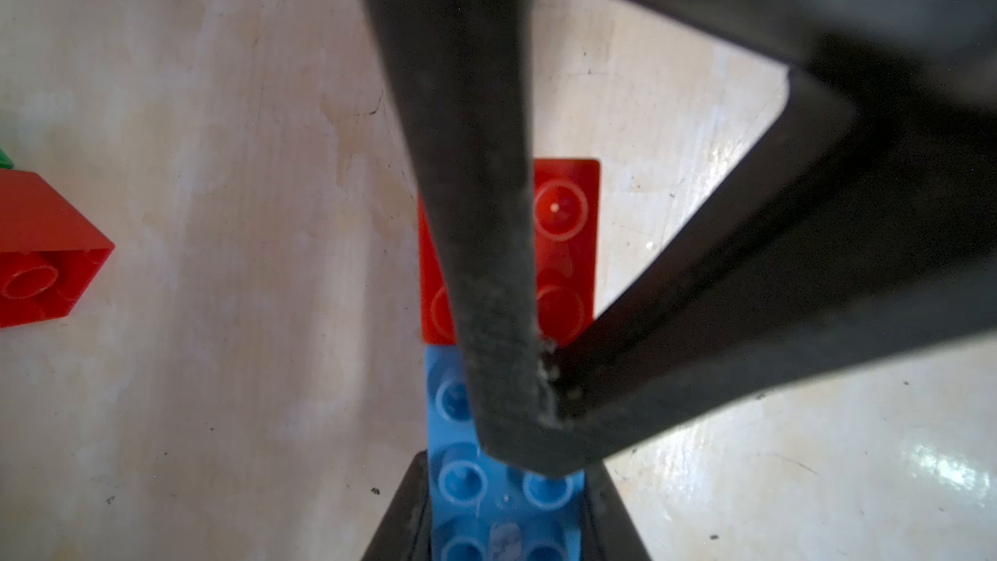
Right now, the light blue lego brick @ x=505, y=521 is 2.1 cm from the gripper tips.
